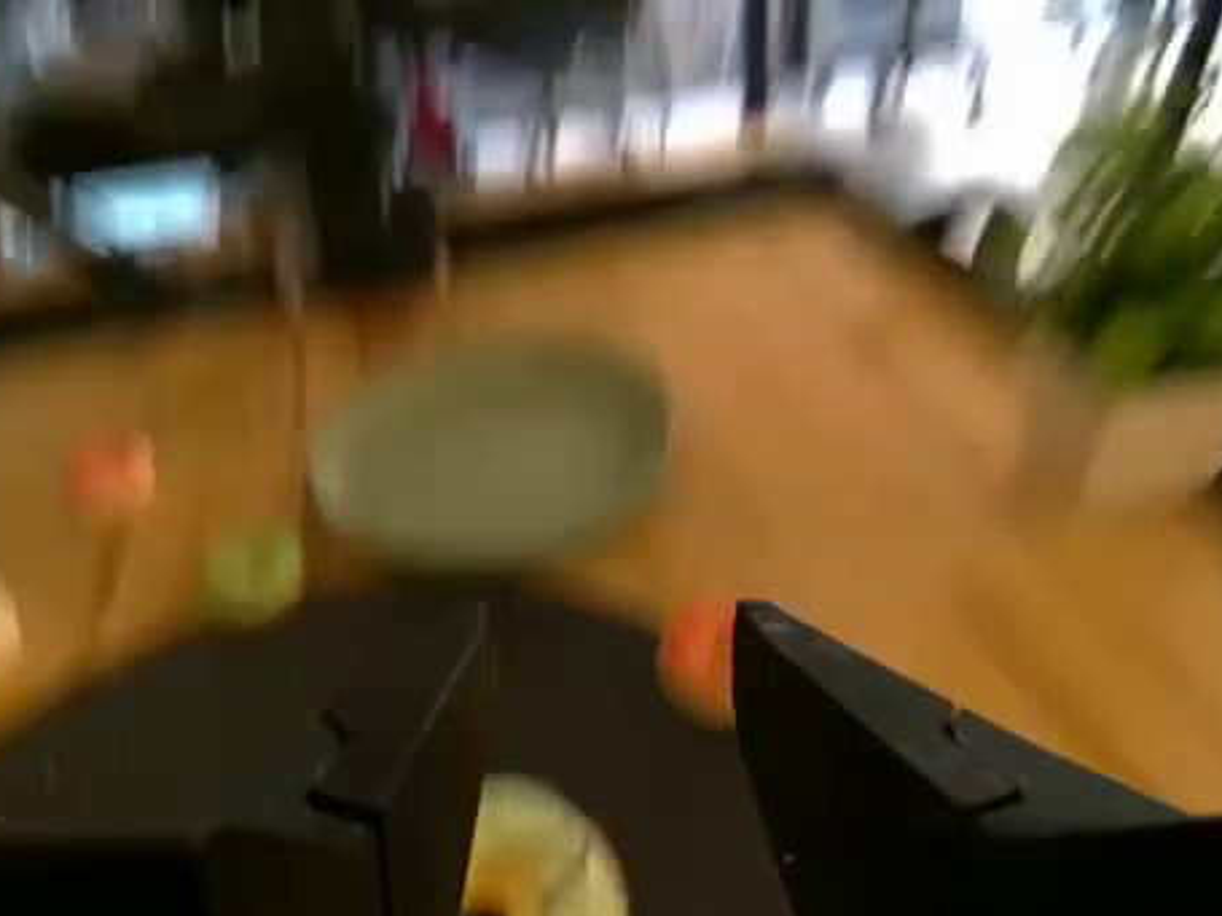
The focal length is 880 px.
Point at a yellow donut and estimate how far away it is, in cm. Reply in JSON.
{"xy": [541, 898], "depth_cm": 23.9}
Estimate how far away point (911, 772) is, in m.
0.064
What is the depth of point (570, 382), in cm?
48.3
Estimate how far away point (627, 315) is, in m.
0.558
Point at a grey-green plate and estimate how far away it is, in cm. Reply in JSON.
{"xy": [487, 458], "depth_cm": 44.7}
